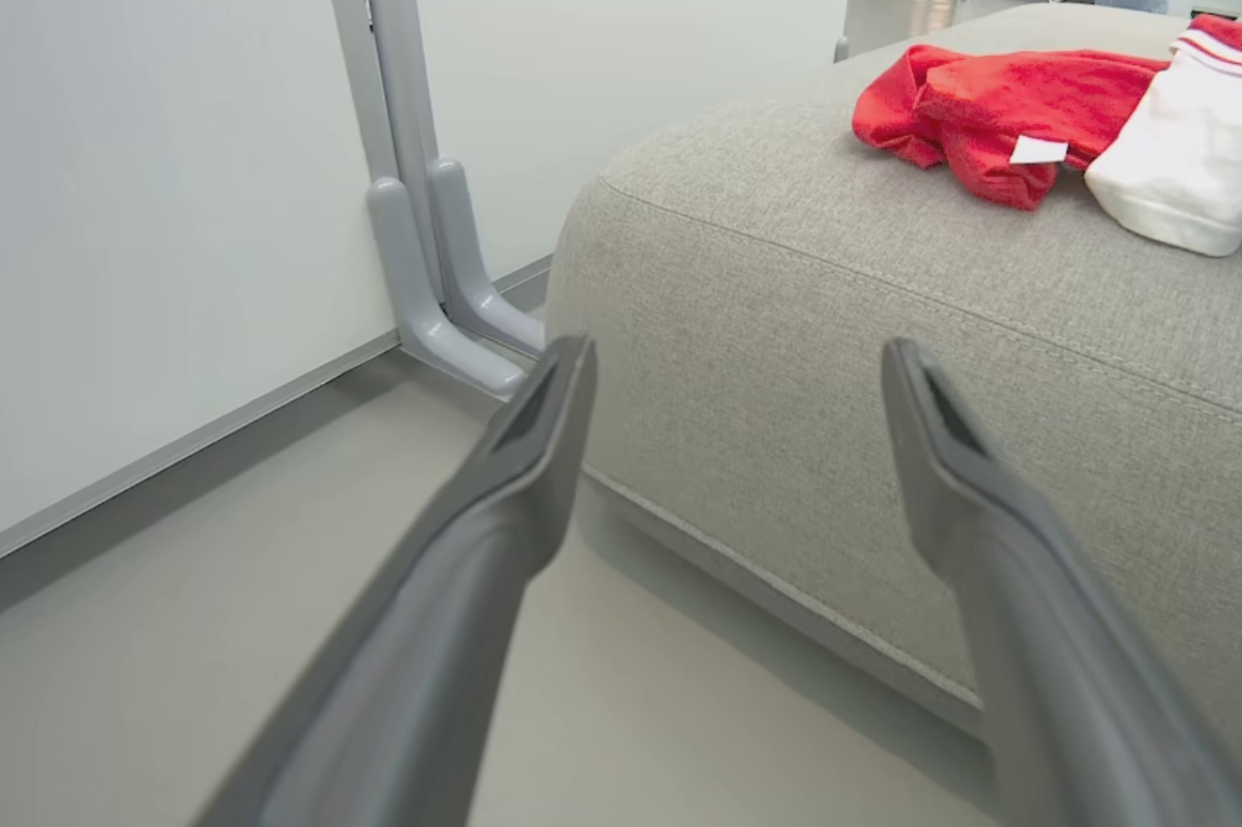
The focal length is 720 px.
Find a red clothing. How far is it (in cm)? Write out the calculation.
Location: (946, 108)
Edge pixels: (853, 124), (1118, 131)
Size in the image = sqrt((1118 - 853)^2 + (131 - 124)^2) = 265 px
Physical size ≈ 14.0 cm
Distance = focal length * physical size / size in the image = 720 * 14.0 / 265 = 38.0 cm
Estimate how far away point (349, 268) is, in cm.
66.7
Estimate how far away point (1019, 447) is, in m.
0.33
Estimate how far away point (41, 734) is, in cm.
44.8
